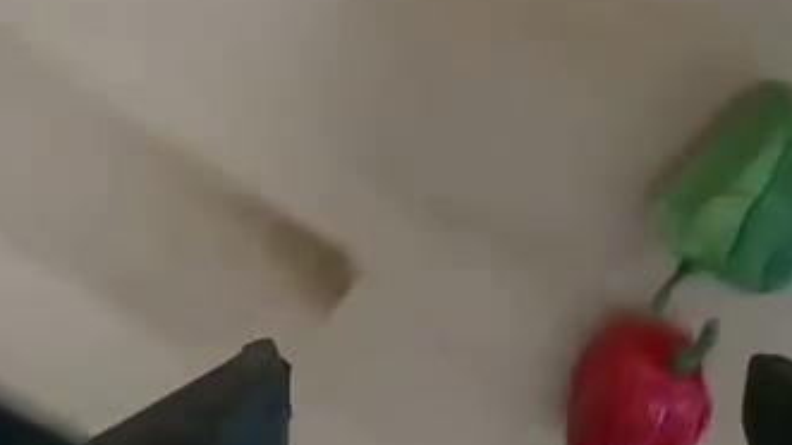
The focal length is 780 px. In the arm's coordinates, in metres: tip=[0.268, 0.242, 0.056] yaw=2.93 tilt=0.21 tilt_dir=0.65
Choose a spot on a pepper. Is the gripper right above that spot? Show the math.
Pepper: pixel (640, 398)
Spot straight below the gripper: (549, 201)
Offset right in the image ≈ 0.020 m
Offset up in the image ≈ -0.031 m
Image right, in the arm's axes = (cos(yaw), sin(yaw)) = (cos(2.93), sin(2.93)) = (-0.978, 0.210)
Image up, in the arm's axes = (-sin(yaw), cos(yaw)) = (-0.210, -0.978)
Move = offset right * image right + offset up * image up = 0.020 * (-0.978, 0.210) + (-0.031) * (-0.210, -0.978) = (-0.013, 0.035) m
Target = tip + move = (0.268, 0.242) + (-0.013, 0.035) = (0.255, 0.277) m
Length of the move = sqrt((-0.013)^2 + 0.035^2) = 0.037 m
Lined up (within 0.02 m)? 0.037 >= 0.02, so no
